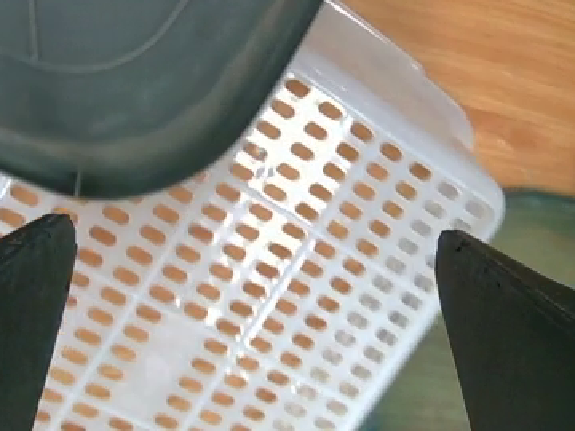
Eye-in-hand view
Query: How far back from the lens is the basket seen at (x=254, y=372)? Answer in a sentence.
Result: Relative to the camera, the basket seen at (x=254, y=372) sits at a depth of 26.3 centimeters.
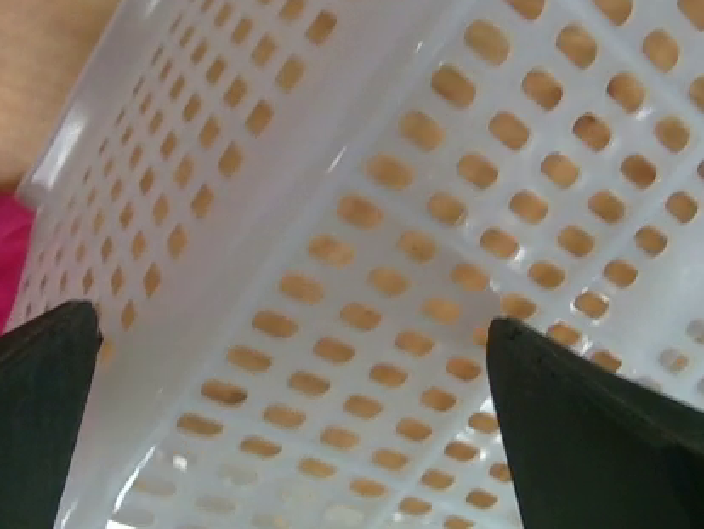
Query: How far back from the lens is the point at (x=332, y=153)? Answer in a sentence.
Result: Relative to the camera, the point at (x=332, y=153) sits at a depth of 12.0 centimeters.
